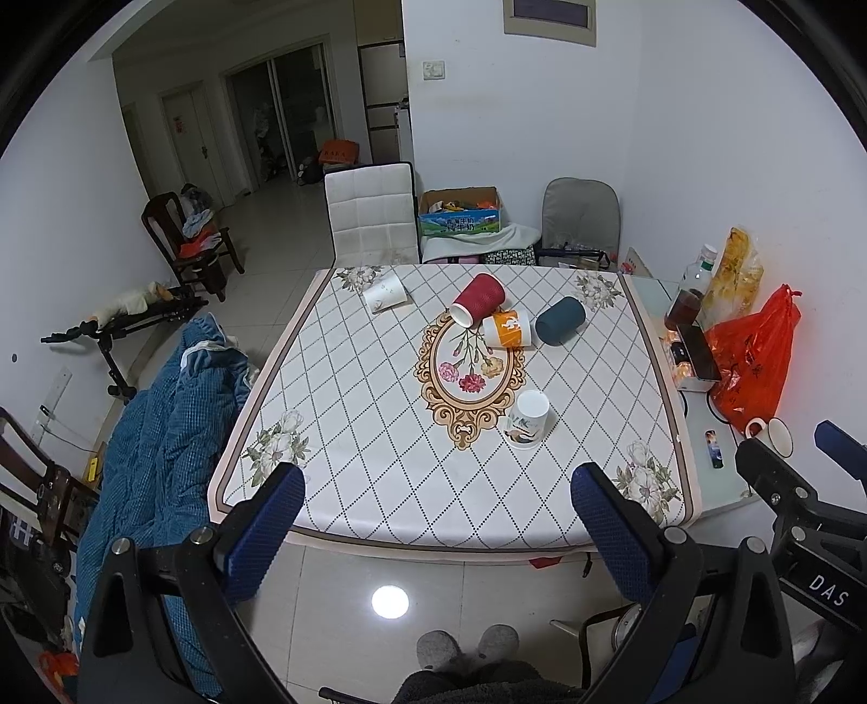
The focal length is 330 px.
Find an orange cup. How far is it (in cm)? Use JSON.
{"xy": [506, 330], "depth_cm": 63.2}
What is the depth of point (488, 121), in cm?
114.1
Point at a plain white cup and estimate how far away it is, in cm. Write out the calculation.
Location: (385, 292)
Opposite edges: (364, 299), (402, 284)
Span in pixels = √((402 - 364)² + (299 - 284)²) = 41 px
Real span ≈ 9.5 cm
Distance from the camera = focal length · real span / span in pixels = 330 · 9.5 / 41 = 76.5 cm
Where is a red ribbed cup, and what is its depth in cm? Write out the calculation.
Location: (477, 299)
Opposite edges: (458, 324), (498, 280)
Span in pixels = √((498 - 458)² + (324 - 280)²) = 59 px
Real span ≈ 13.1 cm
Distance from the camera = focal length · real span / span in pixels = 330 · 13.1 / 59 = 73.3 cm
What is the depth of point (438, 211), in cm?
140.3
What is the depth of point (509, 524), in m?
0.46
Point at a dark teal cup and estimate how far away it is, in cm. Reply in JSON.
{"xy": [561, 320], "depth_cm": 65.5}
